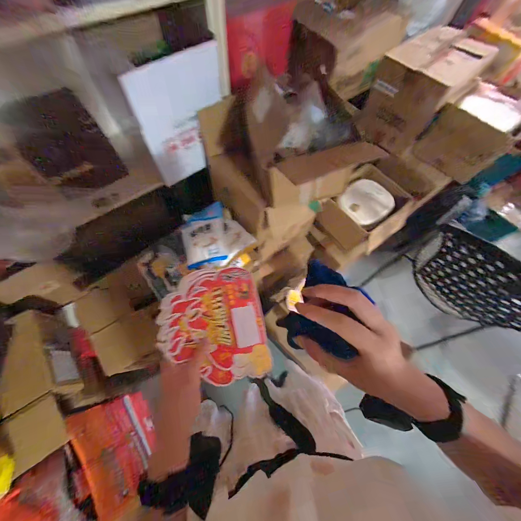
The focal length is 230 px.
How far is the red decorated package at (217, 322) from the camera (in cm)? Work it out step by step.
Edge pixels: (214, 268), (214, 386)
Actual span ≈ 19.9 cm
Span in pixels = 386 - 268 = 118 px
Distance = focal length · actual span / span in pixels = 230 · 19.9 / 118 = 38.8 cm
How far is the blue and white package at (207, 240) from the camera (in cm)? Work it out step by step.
Edge pixels: (212, 203), (220, 266)
Actual span ≈ 21.6 cm
Span in pixels = √((220 - 212)² + (266 - 203)²) = 64 px
Distance = focal length · actual span / span in pixels = 230 · 21.6 / 64 = 77.6 cm
